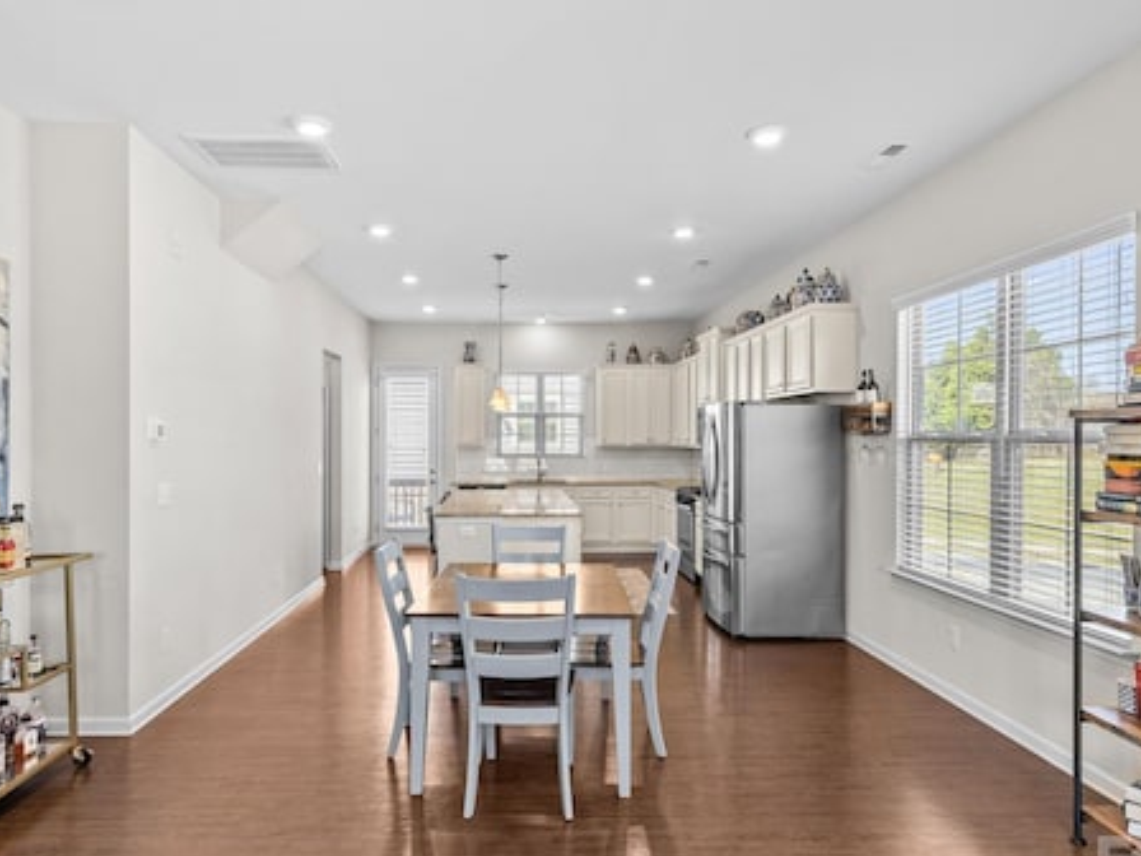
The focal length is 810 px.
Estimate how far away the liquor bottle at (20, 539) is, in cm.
327.1
